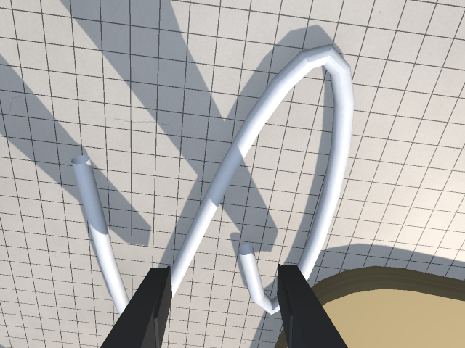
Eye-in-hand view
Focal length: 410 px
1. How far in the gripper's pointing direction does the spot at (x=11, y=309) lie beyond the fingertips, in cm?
approx. 2.5 cm
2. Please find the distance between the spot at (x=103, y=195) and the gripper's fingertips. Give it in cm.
approx. 5.9 cm
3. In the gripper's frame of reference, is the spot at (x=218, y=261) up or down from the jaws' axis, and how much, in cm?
0.2 cm up
